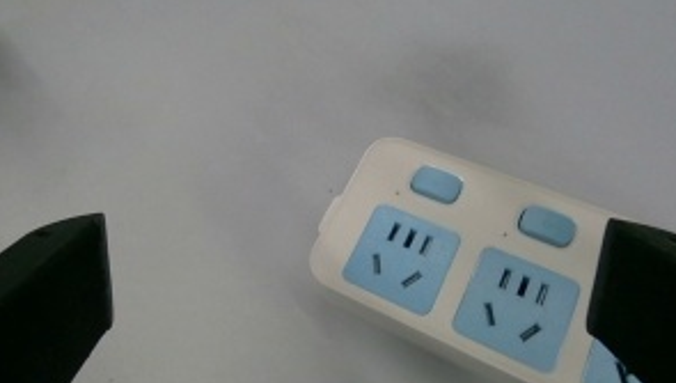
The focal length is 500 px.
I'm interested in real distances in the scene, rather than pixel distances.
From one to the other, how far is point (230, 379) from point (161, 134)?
5.24 inches

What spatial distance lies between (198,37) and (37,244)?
0.783ft

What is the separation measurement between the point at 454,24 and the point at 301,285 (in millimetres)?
163

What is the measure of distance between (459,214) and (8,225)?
222 mm

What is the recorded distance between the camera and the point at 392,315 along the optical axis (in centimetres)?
17.7

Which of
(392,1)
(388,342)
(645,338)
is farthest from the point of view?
(392,1)

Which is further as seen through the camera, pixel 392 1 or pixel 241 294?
pixel 392 1

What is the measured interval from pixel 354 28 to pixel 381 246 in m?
0.144

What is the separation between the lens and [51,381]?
0.233 feet

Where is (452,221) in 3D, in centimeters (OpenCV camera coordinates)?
(4.2, 1.1, 19.0)

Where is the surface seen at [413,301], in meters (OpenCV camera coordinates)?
(0.026, 0.039, 0.177)

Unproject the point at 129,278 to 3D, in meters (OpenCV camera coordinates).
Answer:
(-0.097, 0.040, 0.223)

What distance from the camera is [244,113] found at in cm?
26.0

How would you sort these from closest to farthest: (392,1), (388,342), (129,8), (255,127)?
(388,342), (255,127), (392,1), (129,8)

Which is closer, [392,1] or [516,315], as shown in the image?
[516,315]

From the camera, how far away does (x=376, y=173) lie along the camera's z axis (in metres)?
0.203

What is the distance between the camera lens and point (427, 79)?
0.258 meters

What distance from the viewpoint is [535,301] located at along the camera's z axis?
0.174m

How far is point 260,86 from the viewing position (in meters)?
0.267

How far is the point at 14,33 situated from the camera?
31.1 cm

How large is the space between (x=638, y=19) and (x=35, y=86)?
33.5 centimetres

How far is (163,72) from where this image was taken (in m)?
0.280

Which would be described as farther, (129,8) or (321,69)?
(129,8)
